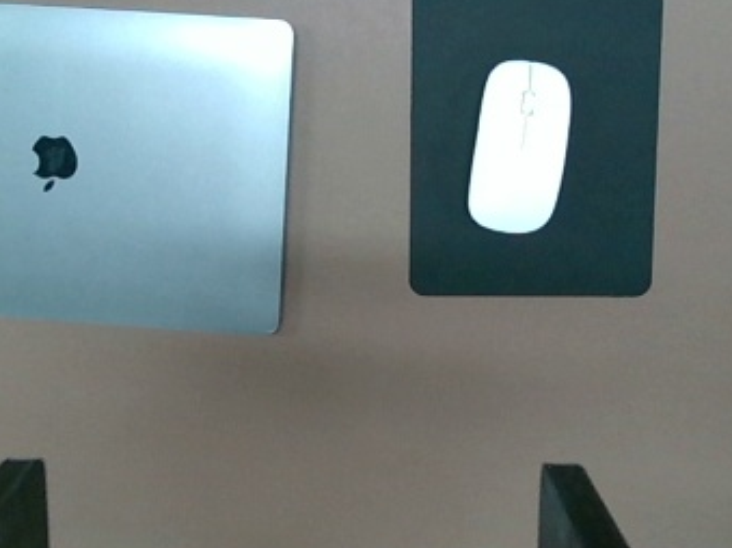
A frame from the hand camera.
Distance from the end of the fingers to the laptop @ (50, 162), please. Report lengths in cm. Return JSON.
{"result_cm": 43.8}
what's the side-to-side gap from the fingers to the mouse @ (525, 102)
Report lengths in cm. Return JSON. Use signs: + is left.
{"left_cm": -12.7}
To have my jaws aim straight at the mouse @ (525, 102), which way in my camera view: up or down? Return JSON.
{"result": "up"}
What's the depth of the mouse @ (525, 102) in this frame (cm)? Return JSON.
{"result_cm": 55.1}
